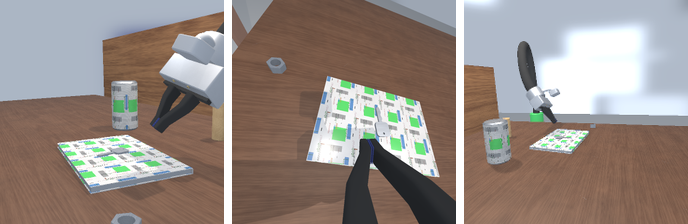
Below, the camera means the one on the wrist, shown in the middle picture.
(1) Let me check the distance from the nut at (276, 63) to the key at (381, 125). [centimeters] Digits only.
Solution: 23.1
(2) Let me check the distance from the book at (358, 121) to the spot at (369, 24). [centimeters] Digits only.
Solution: 38.7
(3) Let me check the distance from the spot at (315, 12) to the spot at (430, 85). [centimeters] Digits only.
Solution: 41.6
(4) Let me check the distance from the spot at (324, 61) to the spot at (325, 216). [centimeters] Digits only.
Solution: 26.9
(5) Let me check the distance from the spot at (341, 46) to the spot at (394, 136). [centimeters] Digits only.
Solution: 25.7
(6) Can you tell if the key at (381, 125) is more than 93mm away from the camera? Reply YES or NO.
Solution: YES.
